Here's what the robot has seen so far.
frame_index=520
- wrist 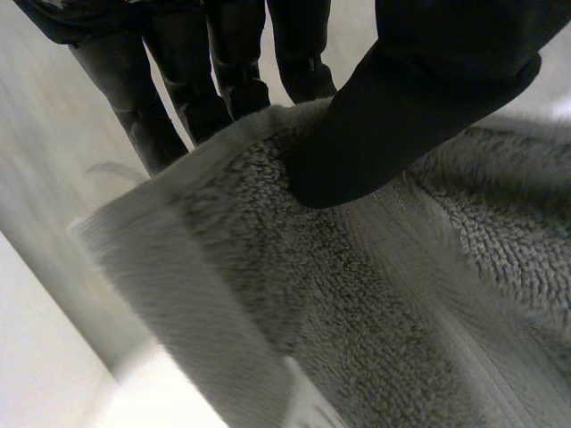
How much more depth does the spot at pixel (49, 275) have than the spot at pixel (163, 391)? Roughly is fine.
The spot at pixel (49, 275) is 118 millimeters farther back.
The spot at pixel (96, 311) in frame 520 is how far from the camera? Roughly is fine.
It's 582 millimeters away.
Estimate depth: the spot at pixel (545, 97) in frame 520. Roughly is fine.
I'd say 683 millimeters.
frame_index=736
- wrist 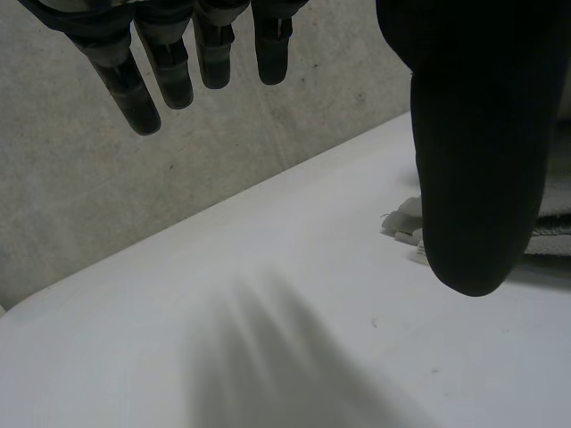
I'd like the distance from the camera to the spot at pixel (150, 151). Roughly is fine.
Somewhere near 631 millimeters.
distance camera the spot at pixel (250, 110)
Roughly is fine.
Around 679 millimeters.
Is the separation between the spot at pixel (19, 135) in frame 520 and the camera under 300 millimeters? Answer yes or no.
No
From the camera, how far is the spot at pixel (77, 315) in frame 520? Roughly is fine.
Roughly 575 millimeters.
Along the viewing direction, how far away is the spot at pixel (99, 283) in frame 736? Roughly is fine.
Depth: 522 millimeters.
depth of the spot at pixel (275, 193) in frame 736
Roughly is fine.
Looks like 602 millimeters.
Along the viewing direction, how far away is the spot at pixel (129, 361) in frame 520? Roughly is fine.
Maybe 583 millimeters.
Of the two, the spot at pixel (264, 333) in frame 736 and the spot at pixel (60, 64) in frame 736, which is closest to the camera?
Closer: the spot at pixel (264, 333) in frame 736
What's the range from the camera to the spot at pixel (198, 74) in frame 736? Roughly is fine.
Its depth is about 629 millimeters.
